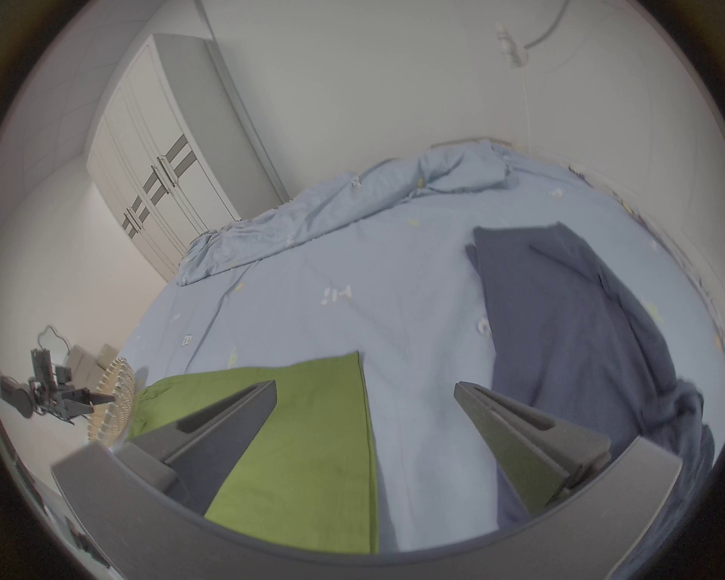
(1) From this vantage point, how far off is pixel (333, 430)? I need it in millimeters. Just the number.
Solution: 157
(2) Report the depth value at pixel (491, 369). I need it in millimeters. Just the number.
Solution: 153
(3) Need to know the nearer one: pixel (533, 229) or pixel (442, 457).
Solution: pixel (442, 457)
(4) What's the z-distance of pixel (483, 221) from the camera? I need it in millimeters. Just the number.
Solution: 310
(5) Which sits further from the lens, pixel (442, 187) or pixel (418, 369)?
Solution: pixel (442, 187)
